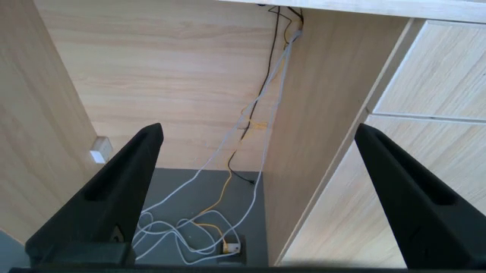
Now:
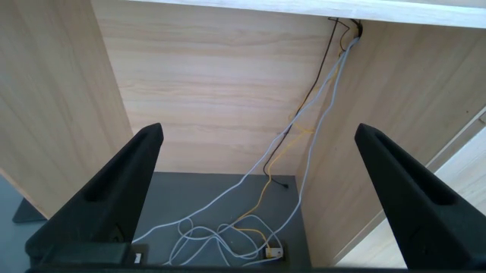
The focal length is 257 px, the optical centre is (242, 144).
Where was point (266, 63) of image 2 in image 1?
[215, 56]
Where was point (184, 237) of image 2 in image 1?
[142, 232]
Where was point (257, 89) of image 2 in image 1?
[209, 83]
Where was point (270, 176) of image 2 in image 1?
[237, 172]
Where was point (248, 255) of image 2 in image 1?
[204, 250]
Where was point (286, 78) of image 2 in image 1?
[237, 72]
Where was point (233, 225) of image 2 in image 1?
[193, 220]
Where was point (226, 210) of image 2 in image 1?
[188, 205]
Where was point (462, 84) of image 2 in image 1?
[356, 72]
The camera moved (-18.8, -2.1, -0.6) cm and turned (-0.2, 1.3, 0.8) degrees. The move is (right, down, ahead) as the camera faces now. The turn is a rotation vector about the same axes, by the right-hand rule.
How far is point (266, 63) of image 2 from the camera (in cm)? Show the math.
Same point in image 1: (215, 56)
Lens distortion: small
Corrected for the turn = (215, 56) rotated by (0.2, -1.3, -0.8) degrees = (208, 55)
Parallax in x = 208 - 266 = -58 px
Pixels from centre = 208 - 242 = -34 px
Depth = (focal length * move right - pixels from centre * move ahead) / parallax = (257 * (-18.8) - (-34) * (-0.6)) / (-58) = (-4831.6 - 20.4) / (-58) = -4852 / (-58) = 83.7 cm
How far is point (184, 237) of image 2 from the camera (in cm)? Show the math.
Same point in image 1: (142, 232)
Lens distortion: small
Corrected for the turn = (142, 232) rotated by (0.2, -1.3, -0.8) degrees = (137, 233)
Parallax in x = 137 - 184 = -47 px
Pixels from centre = 137 - 242 = -105 px
Depth = (focal length * move right - pixels from centre * move ahead) / parallax = (257 * (-18.8) - (-105) * (-0.6)) / (-47) = (-4831.6 - 63) / (-47) = -4894.6 / (-47) = 104.1 cm
